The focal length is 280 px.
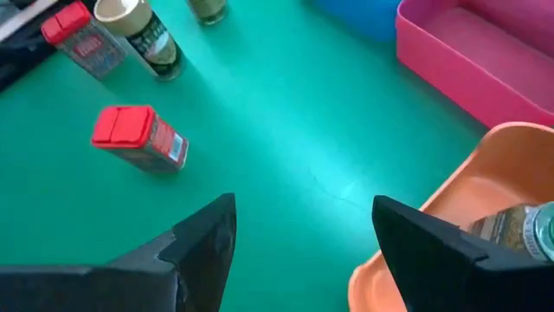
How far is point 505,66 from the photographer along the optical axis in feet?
1.041

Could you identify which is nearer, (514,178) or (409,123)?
(514,178)

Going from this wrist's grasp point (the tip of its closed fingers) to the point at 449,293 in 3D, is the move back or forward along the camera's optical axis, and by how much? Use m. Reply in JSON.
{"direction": "back", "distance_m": 0.043}

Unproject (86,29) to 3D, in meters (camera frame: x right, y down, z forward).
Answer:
(-0.272, -0.180, 0.390)

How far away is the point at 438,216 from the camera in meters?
0.269

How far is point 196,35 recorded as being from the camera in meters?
0.444

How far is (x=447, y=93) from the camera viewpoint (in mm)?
314

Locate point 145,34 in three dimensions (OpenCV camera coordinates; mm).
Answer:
(-165, -152, 343)

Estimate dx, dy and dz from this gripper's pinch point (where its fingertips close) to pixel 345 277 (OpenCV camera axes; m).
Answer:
(0.053, 0.097, 0.162)

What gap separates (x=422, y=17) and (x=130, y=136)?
36.1 cm

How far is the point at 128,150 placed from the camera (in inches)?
11.50

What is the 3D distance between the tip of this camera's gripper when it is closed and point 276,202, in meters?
0.208

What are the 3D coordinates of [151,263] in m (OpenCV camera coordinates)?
(-0.026, 0.021, 0.056)

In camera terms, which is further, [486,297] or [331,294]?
[331,294]

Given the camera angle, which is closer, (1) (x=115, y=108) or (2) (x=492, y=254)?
(2) (x=492, y=254)

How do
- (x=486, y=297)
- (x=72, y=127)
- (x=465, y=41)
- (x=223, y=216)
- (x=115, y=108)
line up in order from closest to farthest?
(x=486, y=297)
(x=223, y=216)
(x=115, y=108)
(x=465, y=41)
(x=72, y=127)

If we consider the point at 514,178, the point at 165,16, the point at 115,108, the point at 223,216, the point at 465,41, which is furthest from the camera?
the point at 165,16

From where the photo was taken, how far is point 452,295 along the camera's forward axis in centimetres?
6.6

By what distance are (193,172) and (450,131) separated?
0.300m

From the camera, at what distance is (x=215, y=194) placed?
332mm

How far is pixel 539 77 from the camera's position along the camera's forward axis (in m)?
0.304

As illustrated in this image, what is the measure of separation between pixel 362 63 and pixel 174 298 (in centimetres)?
36.3

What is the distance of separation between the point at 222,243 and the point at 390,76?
0.327 meters

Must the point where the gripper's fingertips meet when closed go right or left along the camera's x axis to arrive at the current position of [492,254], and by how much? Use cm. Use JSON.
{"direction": "right", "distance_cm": 3.7}

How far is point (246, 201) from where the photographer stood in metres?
0.321

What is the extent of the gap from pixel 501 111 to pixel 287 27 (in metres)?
0.288

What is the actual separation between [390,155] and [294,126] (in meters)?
0.116
